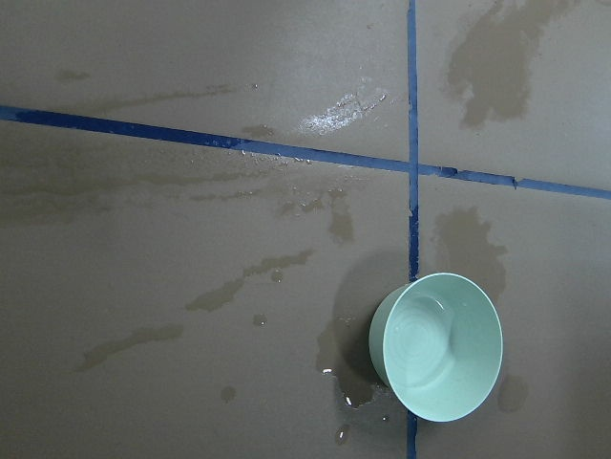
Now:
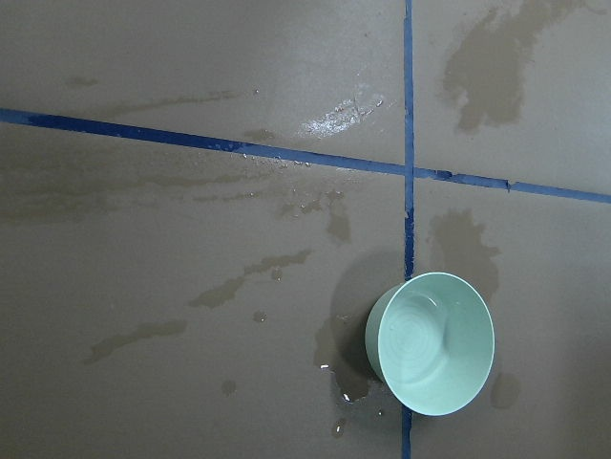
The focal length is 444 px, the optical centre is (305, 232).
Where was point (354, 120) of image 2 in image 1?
[357, 115]
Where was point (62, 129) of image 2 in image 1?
[52, 125]
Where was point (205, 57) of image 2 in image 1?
[202, 50]
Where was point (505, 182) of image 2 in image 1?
[511, 179]
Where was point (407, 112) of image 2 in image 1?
[411, 107]
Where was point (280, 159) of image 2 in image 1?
[280, 156]
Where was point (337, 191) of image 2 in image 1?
[339, 189]
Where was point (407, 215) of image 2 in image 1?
[411, 214]
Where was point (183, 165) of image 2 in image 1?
[179, 163]
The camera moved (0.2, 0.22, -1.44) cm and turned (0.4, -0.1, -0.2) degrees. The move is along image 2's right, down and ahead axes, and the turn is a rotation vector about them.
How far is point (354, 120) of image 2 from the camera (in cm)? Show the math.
In image 1: (357, 115)
Lens distortion: small
With the camera's turn undone = (357, 115) rotated by (-0.4, 0.1, 0.2) degrees = (358, 118)
Shift in x = 358 - 354 = 4 px, too small to triangulate
Depth ≈ 42.0 cm
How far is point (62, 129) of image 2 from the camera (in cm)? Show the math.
In image 1: (52, 125)
Lens distortion: small
With the camera's turn undone = (52, 125) rotated by (-0.4, 0.1, 0.2) degrees = (54, 128)
Shift in x = 54 - 62 = -8 px, too small to triangulate
Depth ≈ 33.0 cm
